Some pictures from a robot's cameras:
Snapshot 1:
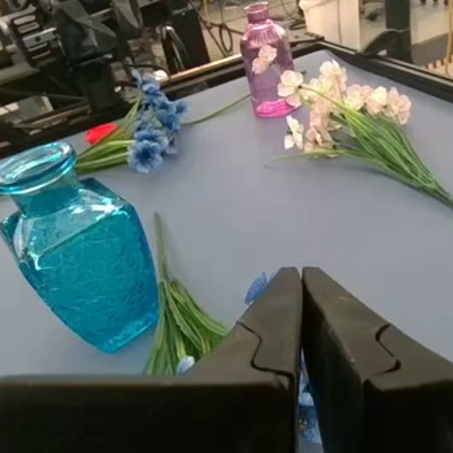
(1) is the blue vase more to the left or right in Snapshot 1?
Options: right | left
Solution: left
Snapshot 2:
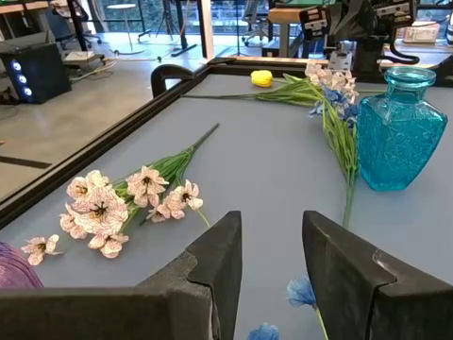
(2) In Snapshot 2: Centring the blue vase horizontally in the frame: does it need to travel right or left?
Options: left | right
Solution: left
